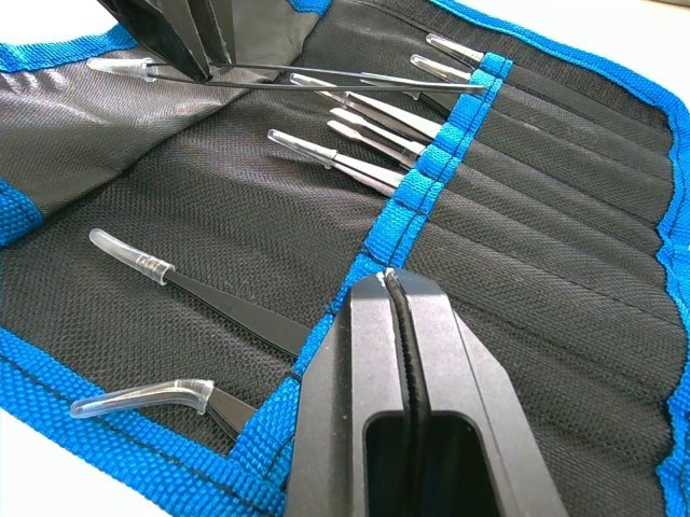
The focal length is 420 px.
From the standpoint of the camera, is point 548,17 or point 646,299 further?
point 548,17

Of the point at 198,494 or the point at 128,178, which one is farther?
the point at 128,178

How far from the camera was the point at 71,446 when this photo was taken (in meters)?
0.087

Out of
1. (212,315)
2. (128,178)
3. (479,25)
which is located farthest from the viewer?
(479,25)

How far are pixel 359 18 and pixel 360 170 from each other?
122 millimetres

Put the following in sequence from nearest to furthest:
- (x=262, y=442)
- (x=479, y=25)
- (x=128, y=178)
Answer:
1. (x=262, y=442)
2. (x=128, y=178)
3. (x=479, y=25)

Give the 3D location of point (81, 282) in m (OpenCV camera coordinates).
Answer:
(-0.071, 0.008, 0.113)

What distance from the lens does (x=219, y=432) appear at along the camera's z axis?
9.3cm

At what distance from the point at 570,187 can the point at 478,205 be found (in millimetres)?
53

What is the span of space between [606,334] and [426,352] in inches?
3.10

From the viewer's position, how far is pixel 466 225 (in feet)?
0.451

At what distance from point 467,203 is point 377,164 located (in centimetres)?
3.6

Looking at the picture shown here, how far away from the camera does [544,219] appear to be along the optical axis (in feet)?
0.489

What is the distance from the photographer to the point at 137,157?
14.2 cm

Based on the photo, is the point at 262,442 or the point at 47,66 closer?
the point at 262,442

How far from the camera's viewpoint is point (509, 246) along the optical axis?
13.5cm

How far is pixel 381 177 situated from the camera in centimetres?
14.7

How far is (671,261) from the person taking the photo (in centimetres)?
14.4

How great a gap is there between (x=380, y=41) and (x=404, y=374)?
19.7cm

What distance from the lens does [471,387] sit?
2.41 inches

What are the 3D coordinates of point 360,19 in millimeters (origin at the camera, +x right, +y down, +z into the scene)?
(9, -124, 223)

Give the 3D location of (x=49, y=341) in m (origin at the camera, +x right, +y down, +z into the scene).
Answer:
(-0.072, 0.022, 0.102)

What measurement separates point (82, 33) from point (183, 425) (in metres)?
0.172
